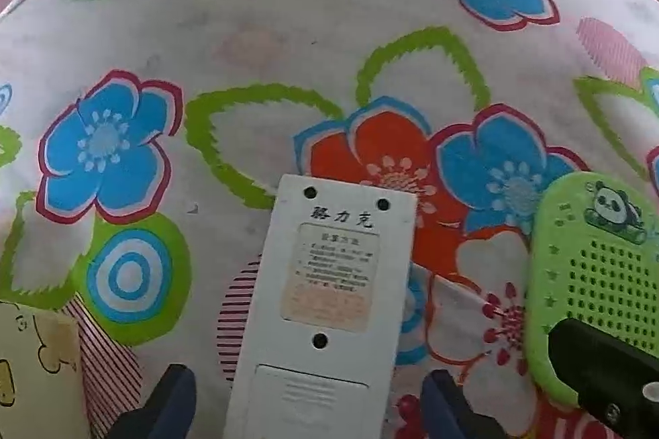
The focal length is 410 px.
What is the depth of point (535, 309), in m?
0.124
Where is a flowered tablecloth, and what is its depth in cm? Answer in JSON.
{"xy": [115, 145], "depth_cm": 16.1}
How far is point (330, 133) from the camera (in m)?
0.154
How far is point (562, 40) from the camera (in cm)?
16.4
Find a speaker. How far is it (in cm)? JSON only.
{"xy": [598, 259], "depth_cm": 12.5}
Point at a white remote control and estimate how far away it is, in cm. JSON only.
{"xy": [323, 307], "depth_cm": 11.7}
